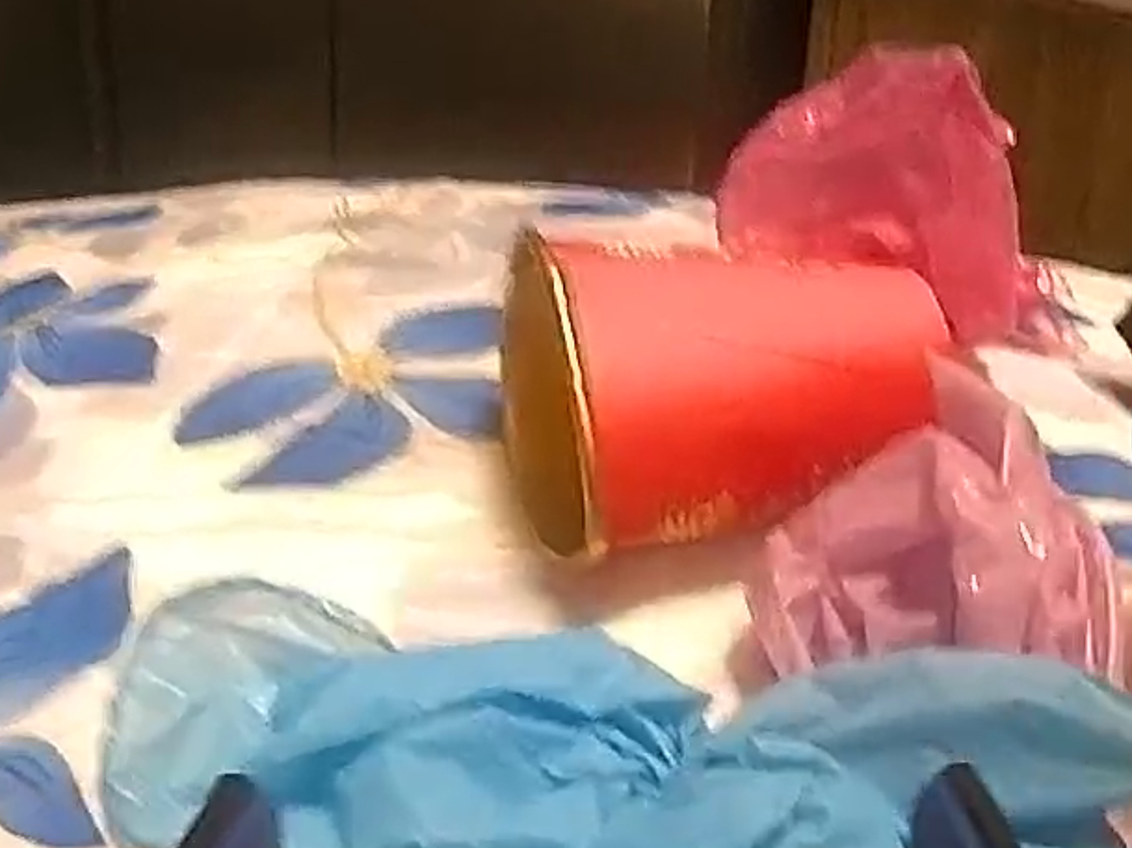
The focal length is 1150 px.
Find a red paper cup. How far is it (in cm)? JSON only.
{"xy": [729, 410], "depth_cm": 20.9}
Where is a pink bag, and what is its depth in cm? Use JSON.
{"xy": [878, 170], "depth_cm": 30.3}
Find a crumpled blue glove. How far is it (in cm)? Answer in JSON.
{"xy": [653, 839], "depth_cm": 15.2}
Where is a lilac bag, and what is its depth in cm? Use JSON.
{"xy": [934, 558], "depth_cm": 17.0}
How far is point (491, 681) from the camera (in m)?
0.169
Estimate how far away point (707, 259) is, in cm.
22.7
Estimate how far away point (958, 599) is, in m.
0.165
